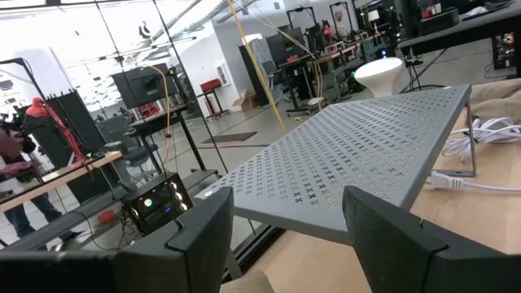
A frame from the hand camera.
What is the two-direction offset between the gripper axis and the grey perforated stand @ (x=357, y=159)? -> right 81 millimetres, down 40 millimetres
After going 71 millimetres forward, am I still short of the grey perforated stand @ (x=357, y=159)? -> yes
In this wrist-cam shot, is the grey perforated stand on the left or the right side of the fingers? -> right
